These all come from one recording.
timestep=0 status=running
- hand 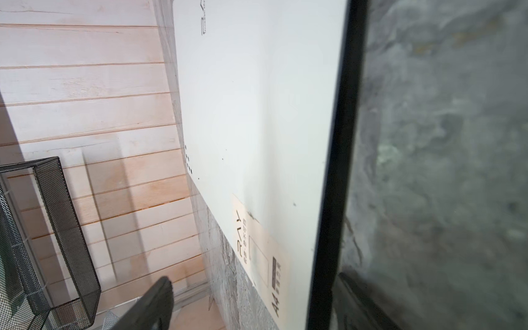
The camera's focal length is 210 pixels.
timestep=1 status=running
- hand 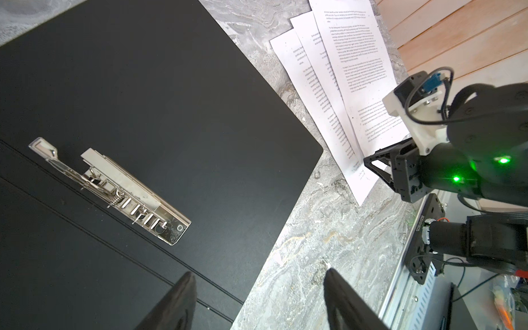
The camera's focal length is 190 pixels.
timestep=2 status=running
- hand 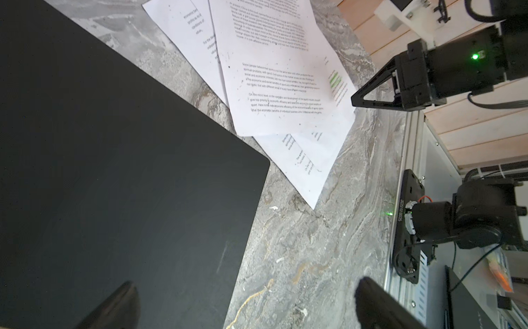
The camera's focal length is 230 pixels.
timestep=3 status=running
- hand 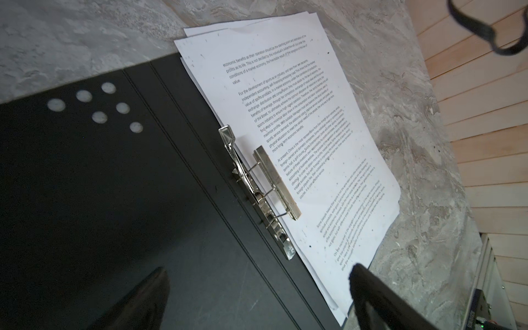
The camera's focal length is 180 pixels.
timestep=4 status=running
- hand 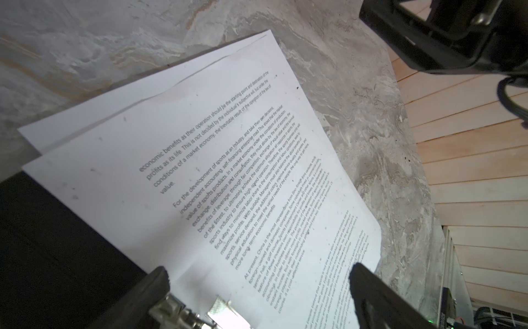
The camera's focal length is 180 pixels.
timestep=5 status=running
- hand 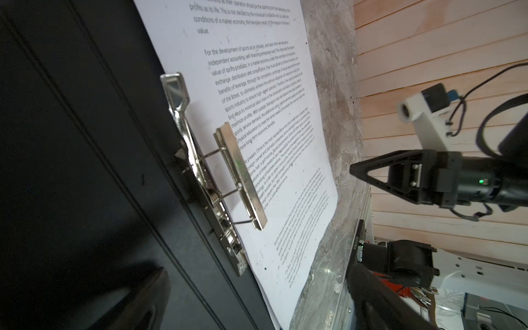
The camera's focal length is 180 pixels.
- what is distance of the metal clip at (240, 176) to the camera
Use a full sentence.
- In camera coordinates, the metal clip at (240, 176) has a depth of 108 millimeters.
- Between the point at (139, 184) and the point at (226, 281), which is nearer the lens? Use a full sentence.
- Comparing the point at (226, 281) and the point at (139, 184), the smaller distance from the camera belongs to the point at (139, 184).
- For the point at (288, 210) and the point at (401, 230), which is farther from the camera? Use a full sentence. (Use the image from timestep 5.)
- Comparing the point at (288, 210) with the point at (401, 230), the object at greater depth is the point at (401, 230).
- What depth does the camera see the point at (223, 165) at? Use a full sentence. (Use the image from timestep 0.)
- Relative to the camera, the point at (223, 165) sits at a depth of 193 millimeters.
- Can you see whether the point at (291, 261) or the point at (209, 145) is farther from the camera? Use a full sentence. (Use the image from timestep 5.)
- Out of the point at (291, 261) and the point at (209, 145), the one further from the camera is the point at (291, 261).
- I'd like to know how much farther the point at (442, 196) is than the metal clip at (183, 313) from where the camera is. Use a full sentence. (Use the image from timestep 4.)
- The camera's distance to the point at (442, 196) is greater than its distance to the metal clip at (183, 313) by 476 millimeters.
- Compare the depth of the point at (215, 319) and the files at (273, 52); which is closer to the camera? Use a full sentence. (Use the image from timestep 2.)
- Depth-wise, of the point at (215, 319) and the files at (273, 52), the nearer is the point at (215, 319).
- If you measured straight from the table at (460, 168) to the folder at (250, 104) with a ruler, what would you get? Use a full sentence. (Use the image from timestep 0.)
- The table at (460, 168) and the folder at (250, 104) are 97 millimeters apart.
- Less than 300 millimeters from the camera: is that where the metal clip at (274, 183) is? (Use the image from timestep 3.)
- yes
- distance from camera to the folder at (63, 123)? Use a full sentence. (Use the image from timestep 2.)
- The distance between the lens and the folder at (63, 123) is 168 millimeters.
